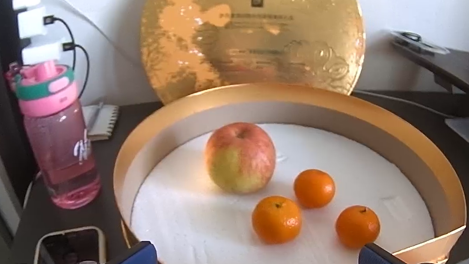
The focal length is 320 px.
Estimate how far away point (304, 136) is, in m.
0.472
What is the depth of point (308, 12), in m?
0.458
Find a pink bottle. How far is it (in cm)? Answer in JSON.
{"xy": [45, 87], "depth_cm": 25.4}
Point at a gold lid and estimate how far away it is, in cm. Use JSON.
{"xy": [250, 5], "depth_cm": 44.4}
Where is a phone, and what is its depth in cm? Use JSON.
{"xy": [59, 249], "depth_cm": 28.1}
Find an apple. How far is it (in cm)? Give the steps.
Pixel: (240, 151)
Endpoints: (240, 122), (240, 193)
Apparent size = 193 - 122 = 71 px
Actual size ≈ 7.8 cm
Depth = focal length * actual size / apparent size = 320 * 7.8 / 71 = 35.2 cm
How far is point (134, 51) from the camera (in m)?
0.517
